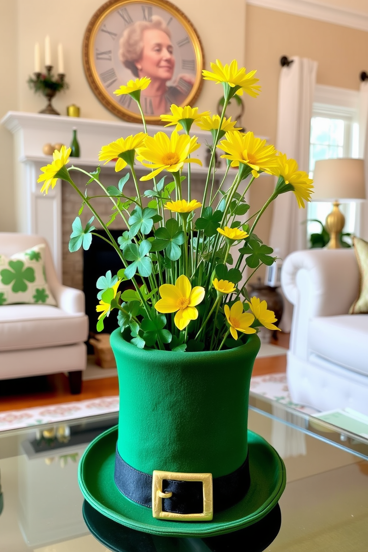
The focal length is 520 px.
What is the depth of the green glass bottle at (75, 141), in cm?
369.5
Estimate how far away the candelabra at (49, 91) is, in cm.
367.8
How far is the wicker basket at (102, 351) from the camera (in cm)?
343.6
